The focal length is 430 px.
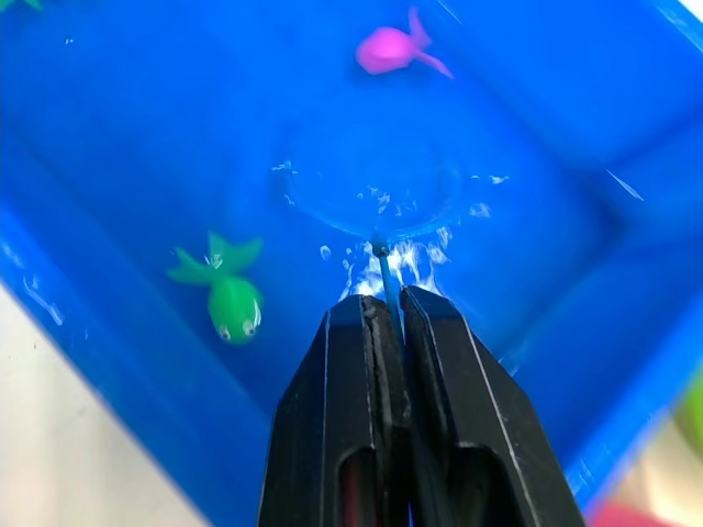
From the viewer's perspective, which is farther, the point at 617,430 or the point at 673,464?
the point at 673,464

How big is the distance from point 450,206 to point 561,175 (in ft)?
0.19

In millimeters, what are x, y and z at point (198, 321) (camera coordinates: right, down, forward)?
(-54, 21, 153)

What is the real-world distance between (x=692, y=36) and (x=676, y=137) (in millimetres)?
35

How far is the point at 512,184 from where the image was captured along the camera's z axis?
0.19 metres

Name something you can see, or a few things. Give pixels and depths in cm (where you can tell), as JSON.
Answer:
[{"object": "green fish", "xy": [232, 302], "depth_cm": 14.8}, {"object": "net", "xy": [367, 203]}, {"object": "pink fish", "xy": [391, 49], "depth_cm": 18.0}]

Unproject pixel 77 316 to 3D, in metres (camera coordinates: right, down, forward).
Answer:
(-0.062, 0.012, 0.096)

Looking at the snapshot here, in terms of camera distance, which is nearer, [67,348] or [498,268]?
[67,348]

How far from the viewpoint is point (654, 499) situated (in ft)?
0.59

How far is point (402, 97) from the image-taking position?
0.19 m

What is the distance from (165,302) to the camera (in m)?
0.15

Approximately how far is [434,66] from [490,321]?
116 mm

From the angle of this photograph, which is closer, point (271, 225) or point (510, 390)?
point (510, 390)

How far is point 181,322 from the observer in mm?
152

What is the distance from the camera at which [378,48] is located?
0.18 meters

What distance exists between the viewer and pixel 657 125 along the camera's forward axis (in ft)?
0.53

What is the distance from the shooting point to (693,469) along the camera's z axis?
0.601 ft
